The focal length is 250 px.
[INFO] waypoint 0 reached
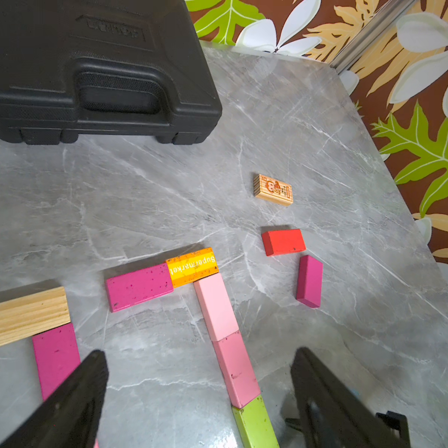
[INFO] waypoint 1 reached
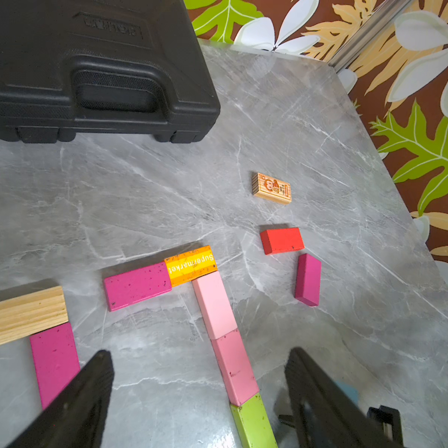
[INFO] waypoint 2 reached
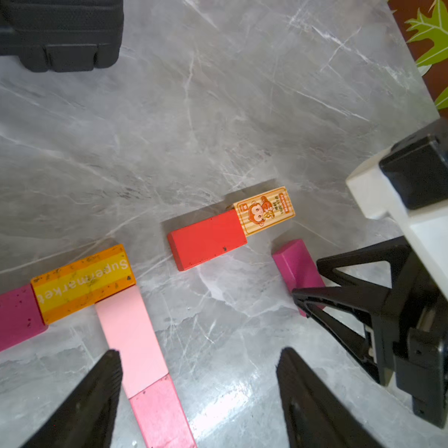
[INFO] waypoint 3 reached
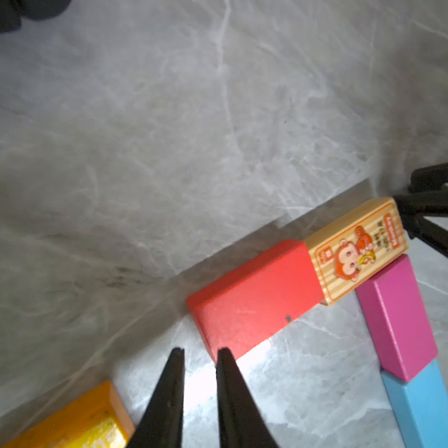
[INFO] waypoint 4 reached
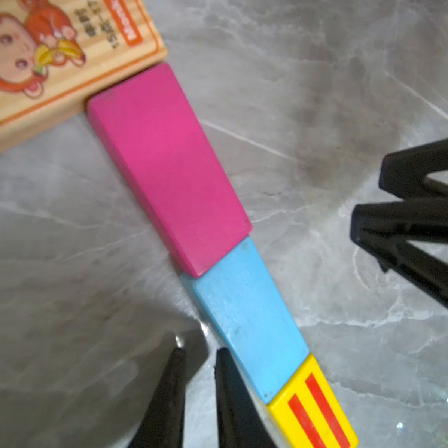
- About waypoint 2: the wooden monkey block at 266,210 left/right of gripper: right
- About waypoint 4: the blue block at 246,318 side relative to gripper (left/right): right
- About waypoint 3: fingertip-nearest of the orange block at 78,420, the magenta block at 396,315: the orange block
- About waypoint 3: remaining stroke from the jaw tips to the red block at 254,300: 2.3 cm
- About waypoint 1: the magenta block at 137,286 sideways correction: 5.8 cm left
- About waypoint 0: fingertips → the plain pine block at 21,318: 16.9 cm
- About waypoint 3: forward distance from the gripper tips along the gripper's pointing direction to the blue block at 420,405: 2.1 cm
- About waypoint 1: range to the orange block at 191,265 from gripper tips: 17.4 cm
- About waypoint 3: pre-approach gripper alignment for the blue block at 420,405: 12.5 cm right, 6.3 cm down
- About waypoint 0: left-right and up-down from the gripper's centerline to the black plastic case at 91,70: 10.3 cm left, 10.1 cm up
